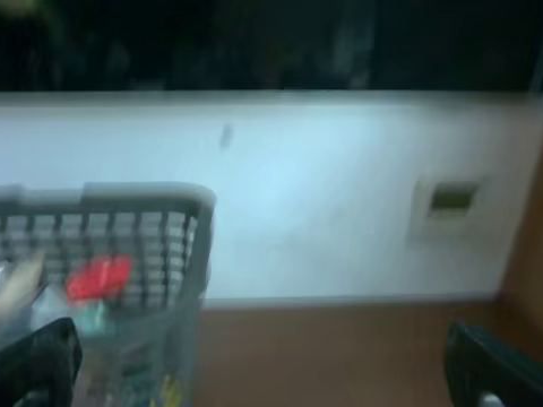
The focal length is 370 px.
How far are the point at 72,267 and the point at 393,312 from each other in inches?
22.35

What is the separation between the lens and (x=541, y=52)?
0.613 meters

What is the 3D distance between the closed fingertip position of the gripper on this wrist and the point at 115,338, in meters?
0.254

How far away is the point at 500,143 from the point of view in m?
0.662

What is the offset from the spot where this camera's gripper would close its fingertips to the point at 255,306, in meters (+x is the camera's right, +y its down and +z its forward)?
(-0.030, 0.167, 0.621)

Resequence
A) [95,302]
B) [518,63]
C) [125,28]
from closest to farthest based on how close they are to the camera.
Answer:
1. [95,302]
2. [125,28]
3. [518,63]

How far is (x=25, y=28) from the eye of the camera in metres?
0.534

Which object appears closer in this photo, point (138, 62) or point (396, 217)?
point (138, 62)

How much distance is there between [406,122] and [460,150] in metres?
0.119

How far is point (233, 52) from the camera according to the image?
57.0cm

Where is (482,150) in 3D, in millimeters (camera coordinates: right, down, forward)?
(379, -95, 664)

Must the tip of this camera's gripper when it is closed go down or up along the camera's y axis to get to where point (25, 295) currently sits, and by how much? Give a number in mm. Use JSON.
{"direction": "down", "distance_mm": 83}

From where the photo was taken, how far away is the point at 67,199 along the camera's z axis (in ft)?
1.625

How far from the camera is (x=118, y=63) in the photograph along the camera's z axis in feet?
1.843

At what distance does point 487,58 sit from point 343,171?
29.6 cm

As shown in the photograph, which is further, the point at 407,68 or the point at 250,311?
the point at 250,311

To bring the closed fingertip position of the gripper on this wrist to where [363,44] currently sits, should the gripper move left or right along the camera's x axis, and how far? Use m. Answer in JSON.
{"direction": "right", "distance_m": 0.148}

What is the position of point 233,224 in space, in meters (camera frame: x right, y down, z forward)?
(-0.070, 0.039, 0.676)

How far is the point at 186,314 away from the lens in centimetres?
35.6

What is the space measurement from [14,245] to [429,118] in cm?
68.2

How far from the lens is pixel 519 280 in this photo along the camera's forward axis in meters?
0.746

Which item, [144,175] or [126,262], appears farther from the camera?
[144,175]

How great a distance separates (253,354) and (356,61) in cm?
50.2

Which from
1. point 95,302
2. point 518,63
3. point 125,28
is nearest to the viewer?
point 95,302

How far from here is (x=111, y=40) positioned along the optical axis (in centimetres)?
54.9

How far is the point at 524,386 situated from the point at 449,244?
73.3 cm

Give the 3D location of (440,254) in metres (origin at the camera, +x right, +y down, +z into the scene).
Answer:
(0.337, 0.103, 0.739)
